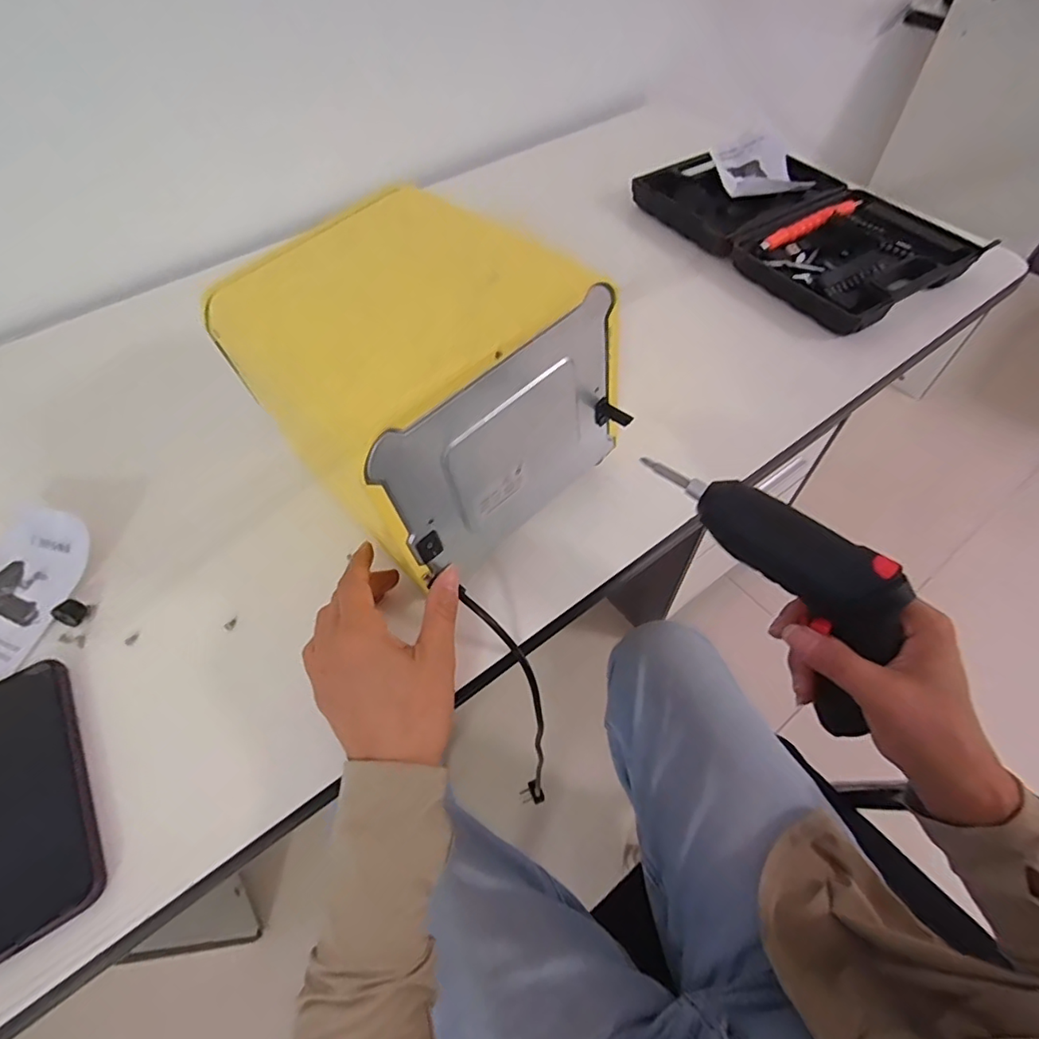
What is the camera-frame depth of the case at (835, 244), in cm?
65.2
